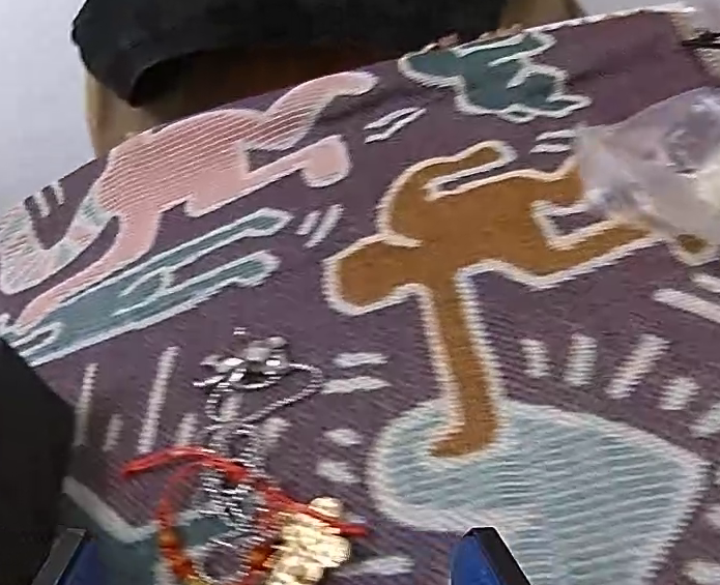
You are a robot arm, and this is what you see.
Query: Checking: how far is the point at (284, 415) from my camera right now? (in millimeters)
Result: 250 mm.
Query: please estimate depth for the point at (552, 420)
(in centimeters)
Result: 21.1 cm.
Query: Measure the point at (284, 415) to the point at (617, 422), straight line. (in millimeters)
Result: 128 mm.
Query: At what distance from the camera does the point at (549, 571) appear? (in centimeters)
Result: 17.4 cm.
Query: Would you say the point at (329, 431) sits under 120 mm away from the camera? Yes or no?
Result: No.
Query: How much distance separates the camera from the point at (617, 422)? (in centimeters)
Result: 20.2 cm.
